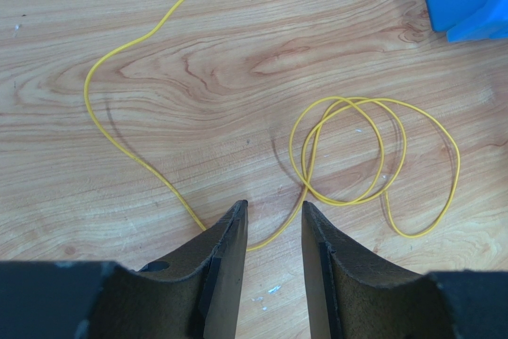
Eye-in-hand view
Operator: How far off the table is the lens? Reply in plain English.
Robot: It's 20.2cm up.
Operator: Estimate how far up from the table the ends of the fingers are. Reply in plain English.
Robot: I'd estimate 5.7cm.
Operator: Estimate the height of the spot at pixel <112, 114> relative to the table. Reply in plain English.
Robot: It's 0.0cm up.
